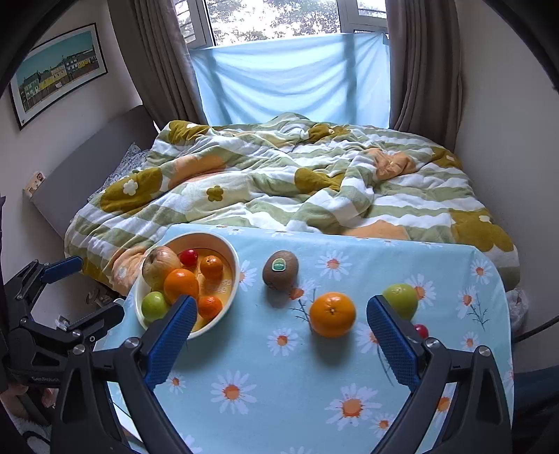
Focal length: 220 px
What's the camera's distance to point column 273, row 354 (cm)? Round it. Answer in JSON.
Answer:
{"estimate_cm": 25}
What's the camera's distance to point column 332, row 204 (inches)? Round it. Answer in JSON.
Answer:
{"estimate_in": 23}
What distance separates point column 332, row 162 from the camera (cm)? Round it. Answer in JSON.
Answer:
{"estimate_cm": 84}
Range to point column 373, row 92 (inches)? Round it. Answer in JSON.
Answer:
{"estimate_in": 42}
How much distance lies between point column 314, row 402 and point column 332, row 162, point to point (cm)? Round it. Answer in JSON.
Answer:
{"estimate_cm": 84}
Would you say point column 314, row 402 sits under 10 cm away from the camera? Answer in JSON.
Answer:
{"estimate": false}
